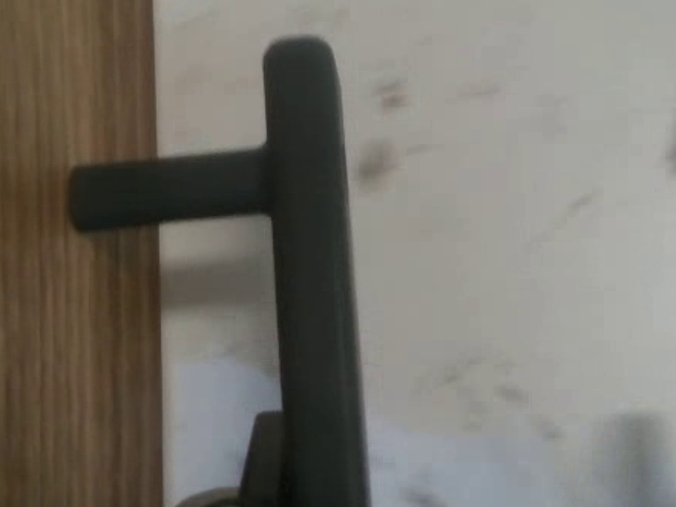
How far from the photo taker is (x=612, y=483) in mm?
223

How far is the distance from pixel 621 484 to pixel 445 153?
0.304 feet

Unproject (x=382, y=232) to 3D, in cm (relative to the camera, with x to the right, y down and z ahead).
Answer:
(1.2, -0.6, 24.0)

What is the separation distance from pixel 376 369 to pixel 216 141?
0.074 m

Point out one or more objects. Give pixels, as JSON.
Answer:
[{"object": "handle", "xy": [310, 284]}]

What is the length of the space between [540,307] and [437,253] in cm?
2.9

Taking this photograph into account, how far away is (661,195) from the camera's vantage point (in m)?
0.234

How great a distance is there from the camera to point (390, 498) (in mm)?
228

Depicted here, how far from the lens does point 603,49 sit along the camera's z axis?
0.794 ft

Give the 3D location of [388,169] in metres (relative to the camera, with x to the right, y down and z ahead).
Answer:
(0.013, -0.022, 0.243)

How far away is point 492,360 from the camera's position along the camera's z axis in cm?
23.1

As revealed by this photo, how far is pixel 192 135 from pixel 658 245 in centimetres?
12.3

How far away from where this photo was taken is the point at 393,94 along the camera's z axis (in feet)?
0.808

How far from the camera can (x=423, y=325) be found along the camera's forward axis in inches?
9.23

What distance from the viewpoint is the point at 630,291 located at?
0.230 metres
